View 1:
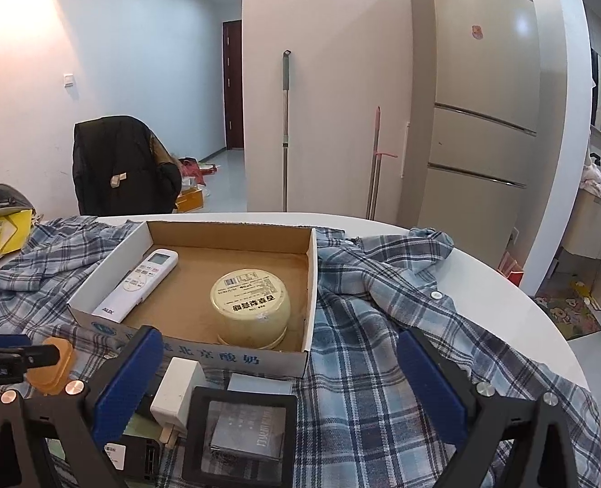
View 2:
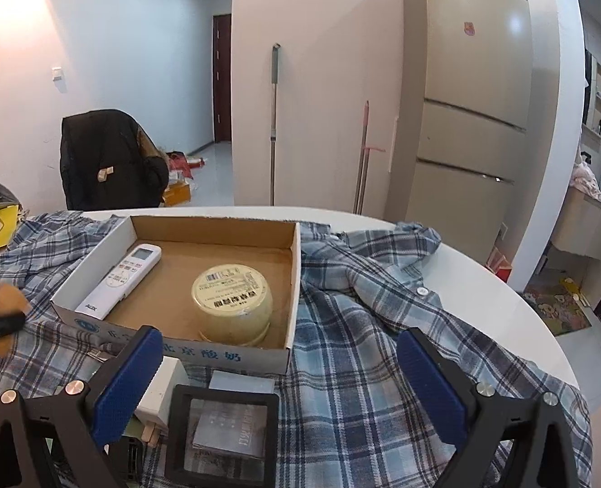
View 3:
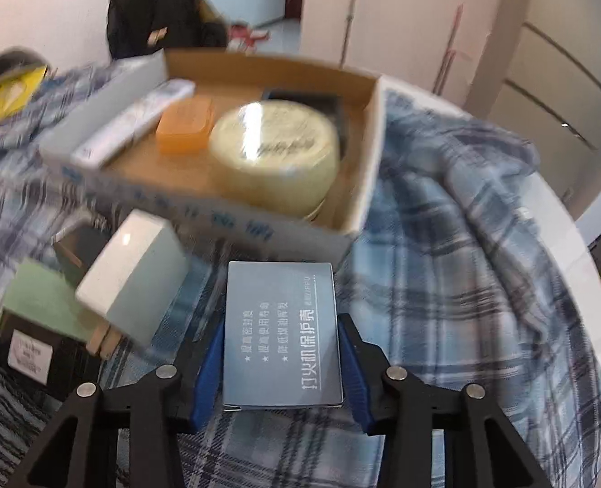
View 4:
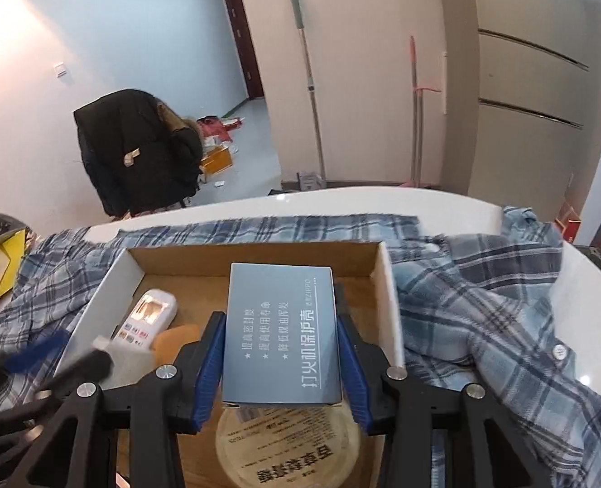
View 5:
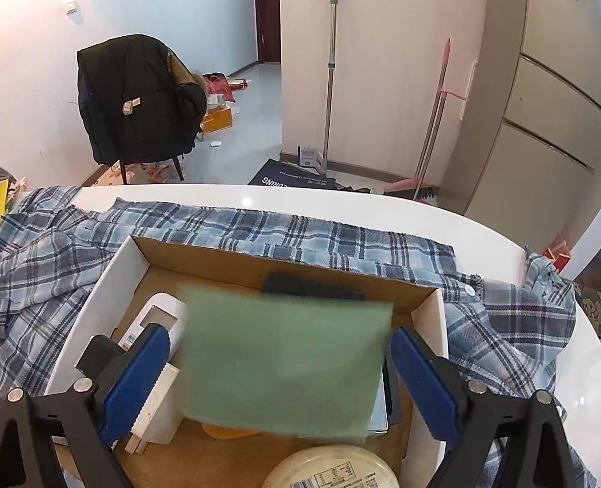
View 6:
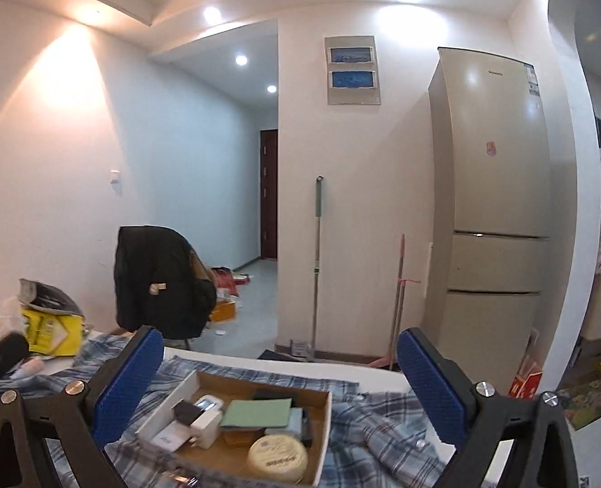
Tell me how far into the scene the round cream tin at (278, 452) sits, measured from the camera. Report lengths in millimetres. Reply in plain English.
I'd say 262 millimetres.
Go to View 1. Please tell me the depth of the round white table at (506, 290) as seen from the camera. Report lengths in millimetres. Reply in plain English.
323 millimetres or so.
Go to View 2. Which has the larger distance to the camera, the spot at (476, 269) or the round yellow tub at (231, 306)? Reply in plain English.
Looks like the spot at (476, 269).
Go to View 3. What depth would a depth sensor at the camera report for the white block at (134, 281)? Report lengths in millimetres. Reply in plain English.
The depth is 93 millimetres.
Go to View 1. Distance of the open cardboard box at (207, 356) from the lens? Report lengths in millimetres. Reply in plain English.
Close to 204 millimetres.
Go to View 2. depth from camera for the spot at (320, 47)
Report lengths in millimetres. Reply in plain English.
1221 millimetres from the camera.
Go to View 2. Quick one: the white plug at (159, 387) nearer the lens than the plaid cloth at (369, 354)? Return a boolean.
true
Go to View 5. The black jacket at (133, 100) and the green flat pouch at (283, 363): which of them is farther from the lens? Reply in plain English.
The black jacket, by depth.
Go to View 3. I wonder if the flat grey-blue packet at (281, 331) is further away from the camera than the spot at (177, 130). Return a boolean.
false
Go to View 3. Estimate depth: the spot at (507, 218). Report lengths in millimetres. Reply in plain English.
Maybe 155 millimetres.
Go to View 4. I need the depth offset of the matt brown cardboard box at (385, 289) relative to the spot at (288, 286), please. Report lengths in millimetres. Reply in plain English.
The matt brown cardboard box at (385, 289) sits 54 millimetres further back.
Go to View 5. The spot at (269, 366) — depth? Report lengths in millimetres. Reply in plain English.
Close to 103 millimetres.
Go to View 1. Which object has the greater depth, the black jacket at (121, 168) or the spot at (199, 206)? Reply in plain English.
I think the spot at (199, 206).
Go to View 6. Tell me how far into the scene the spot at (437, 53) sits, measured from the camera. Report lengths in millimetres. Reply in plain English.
It's about 1294 millimetres away.
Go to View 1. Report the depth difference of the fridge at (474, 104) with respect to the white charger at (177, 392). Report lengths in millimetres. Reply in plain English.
691 millimetres behind.
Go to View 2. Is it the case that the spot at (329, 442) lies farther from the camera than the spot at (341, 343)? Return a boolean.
false
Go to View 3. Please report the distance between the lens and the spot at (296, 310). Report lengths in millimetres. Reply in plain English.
Roughly 112 millimetres from the viewpoint.
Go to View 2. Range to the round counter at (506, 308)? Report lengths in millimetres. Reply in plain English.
The round counter at (506, 308) sits about 293 millimetres away.
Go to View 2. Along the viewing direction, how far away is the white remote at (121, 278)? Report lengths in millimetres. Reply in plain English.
The depth is 261 millimetres.
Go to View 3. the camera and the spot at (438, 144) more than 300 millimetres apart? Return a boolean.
false
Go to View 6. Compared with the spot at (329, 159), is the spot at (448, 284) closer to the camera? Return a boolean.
true
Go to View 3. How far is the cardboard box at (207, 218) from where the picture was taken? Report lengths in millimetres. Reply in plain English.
It's roughly 137 millimetres from the lens.
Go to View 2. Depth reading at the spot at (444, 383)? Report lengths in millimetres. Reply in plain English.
It's roughly 70 millimetres from the lens.
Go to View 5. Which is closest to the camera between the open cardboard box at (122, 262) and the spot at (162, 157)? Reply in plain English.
The open cardboard box at (122, 262) is closer to the camera.
